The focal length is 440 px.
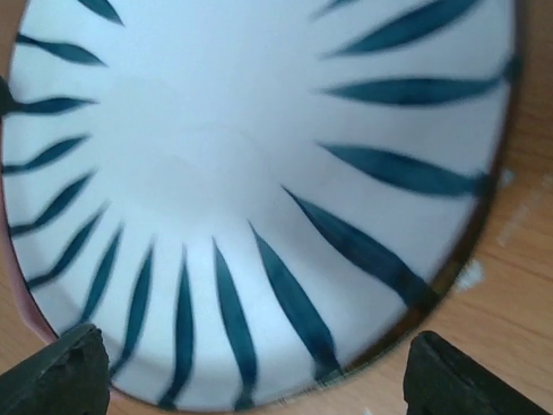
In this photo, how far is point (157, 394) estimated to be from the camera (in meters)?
0.146

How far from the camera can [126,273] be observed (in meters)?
0.160

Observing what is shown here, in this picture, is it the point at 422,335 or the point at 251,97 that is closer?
the point at 422,335

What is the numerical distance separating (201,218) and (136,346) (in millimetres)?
51

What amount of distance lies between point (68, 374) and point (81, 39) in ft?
0.512

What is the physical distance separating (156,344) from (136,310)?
0.048 feet

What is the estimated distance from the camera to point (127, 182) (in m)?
0.165

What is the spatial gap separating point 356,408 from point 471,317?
61mm

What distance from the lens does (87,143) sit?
17.6 cm

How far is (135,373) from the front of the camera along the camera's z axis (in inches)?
5.95

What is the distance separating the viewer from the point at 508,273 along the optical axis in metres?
0.164

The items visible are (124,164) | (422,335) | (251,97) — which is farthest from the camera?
(124,164)

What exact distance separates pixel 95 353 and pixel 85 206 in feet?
0.322

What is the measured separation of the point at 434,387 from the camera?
0.083m

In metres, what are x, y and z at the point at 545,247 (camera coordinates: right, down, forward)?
(0.094, 0.014, 0.159)

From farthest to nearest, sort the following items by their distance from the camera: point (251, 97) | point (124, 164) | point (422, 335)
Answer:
point (124, 164) → point (251, 97) → point (422, 335)

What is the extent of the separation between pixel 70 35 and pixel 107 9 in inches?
0.92

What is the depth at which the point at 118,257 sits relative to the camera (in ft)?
0.532

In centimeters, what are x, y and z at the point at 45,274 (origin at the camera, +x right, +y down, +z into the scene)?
(-9.3, 2.7, 17.4)

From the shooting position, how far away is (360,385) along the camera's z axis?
0.614 ft

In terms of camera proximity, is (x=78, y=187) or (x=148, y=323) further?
(x=78, y=187)

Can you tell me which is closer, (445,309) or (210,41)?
(210,41)

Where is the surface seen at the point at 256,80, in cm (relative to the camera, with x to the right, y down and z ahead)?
(-0.7, -4.1, 14.1)
